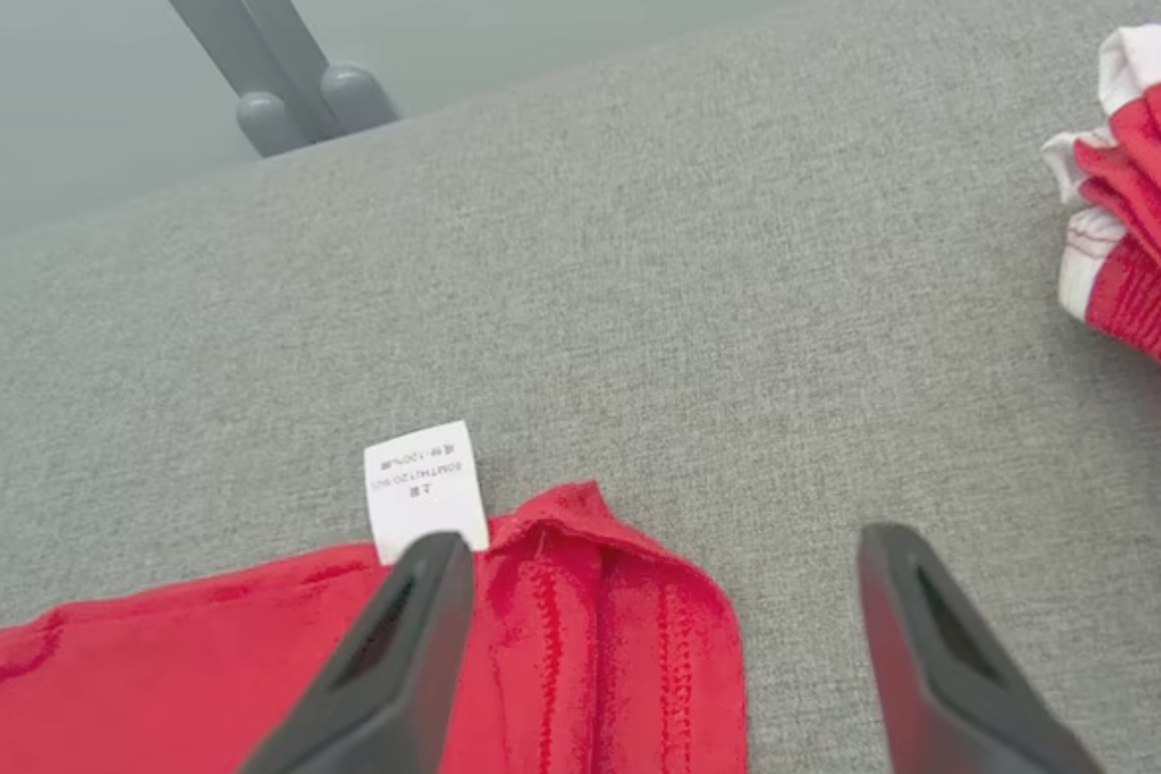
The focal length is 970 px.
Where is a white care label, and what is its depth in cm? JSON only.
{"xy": [425, 488], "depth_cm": 23.5}
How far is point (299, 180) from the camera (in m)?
0.380
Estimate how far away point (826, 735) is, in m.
0.194
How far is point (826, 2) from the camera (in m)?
0.361
